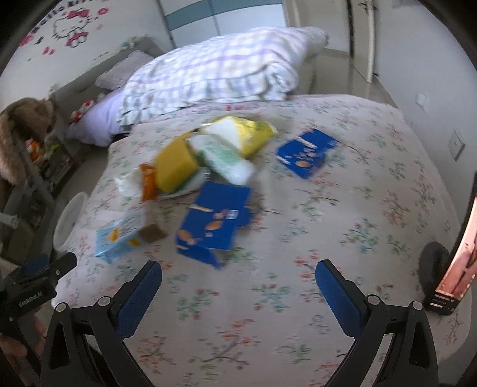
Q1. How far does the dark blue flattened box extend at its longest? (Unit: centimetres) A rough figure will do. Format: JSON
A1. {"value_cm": 10}

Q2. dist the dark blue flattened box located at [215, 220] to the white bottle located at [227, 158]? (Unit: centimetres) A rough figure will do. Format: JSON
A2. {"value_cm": 9}

